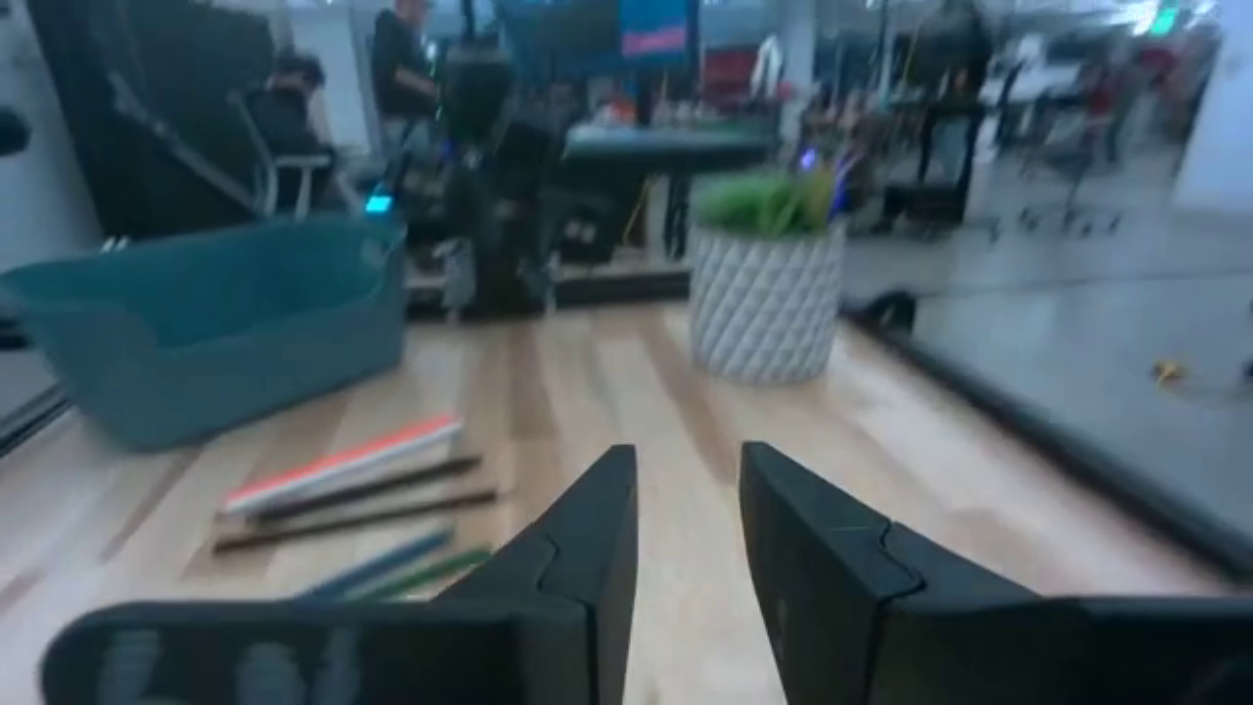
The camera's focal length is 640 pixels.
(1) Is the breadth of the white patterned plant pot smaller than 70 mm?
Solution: No.
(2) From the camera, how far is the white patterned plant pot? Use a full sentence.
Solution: Seen from the camera, the white patterned plant pot lies at a depth of 516 mm.
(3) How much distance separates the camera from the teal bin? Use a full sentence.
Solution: Relative to the camera, the teal bin sits at a depth of 460 mm.
